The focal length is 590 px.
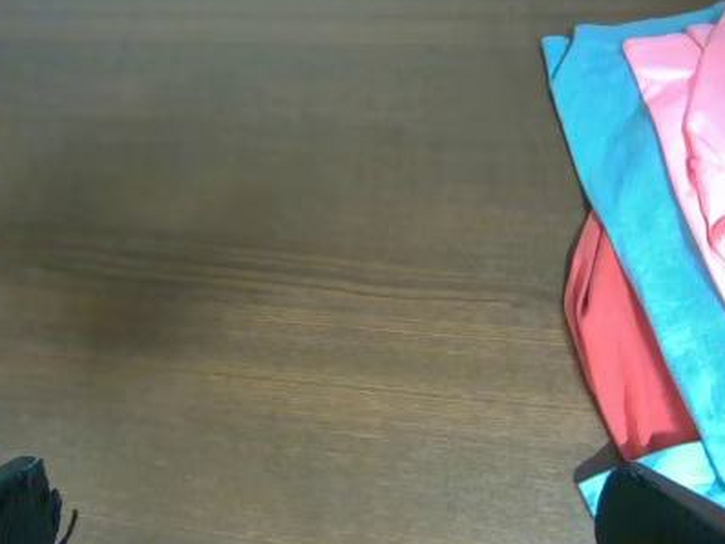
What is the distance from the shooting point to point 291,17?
0.596m

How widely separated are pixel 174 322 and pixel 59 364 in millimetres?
88

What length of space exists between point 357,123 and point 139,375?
280 millimetres

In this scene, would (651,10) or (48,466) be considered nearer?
(48,466)

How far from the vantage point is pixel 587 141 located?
1.661ft

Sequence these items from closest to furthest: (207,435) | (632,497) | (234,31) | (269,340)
(632,497), (207,435), (269,340), (234,31)

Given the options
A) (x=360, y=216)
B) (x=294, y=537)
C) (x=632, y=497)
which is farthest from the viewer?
(x=360, y=216)

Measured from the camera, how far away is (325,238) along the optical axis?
1.533 feet

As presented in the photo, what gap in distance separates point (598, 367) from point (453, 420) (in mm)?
101

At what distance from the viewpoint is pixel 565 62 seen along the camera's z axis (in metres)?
0.547

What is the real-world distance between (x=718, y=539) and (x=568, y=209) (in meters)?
0.433

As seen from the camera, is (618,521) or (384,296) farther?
(384,296)

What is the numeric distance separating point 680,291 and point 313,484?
11.10 inches

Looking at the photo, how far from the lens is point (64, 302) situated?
0.442m

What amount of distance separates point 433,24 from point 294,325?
0.344m

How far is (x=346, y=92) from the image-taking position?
0.545 metres

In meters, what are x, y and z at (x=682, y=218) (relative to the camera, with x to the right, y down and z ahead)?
(0.234, -0.040, 0.449)

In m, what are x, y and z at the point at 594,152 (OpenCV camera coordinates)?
(0.189, -0.098, 0.499)

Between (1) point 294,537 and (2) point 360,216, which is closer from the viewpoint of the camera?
(1) point 294,537

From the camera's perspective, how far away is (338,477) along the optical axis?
380mm

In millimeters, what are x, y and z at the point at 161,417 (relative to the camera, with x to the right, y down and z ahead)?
(-138, 100, 398)

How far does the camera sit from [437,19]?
23.28 inches

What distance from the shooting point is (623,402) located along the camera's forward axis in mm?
393
